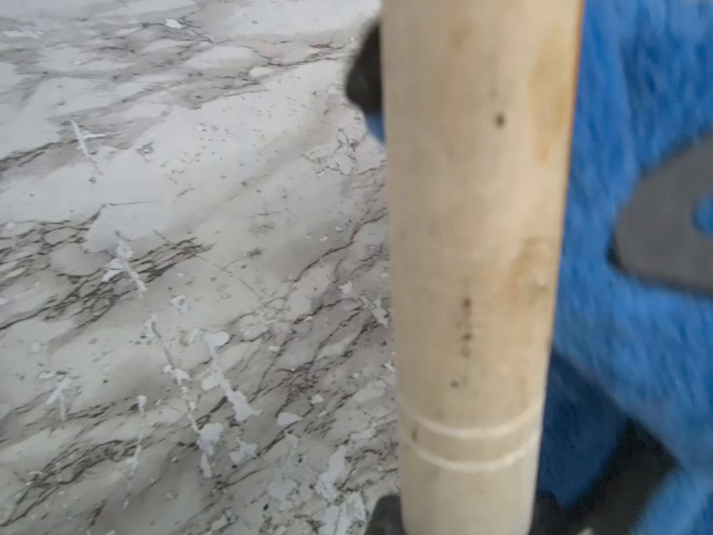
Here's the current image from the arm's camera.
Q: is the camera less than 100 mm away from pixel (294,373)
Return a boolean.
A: False
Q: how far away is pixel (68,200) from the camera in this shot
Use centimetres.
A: Approx. 26.3 cm
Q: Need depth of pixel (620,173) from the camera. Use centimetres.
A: Approx. 7.1 cm
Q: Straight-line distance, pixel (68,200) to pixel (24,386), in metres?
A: Approx. 0.092 m
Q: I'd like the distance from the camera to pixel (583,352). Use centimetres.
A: Approx. 8.0 cm
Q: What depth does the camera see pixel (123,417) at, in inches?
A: Approx. 8.1 in
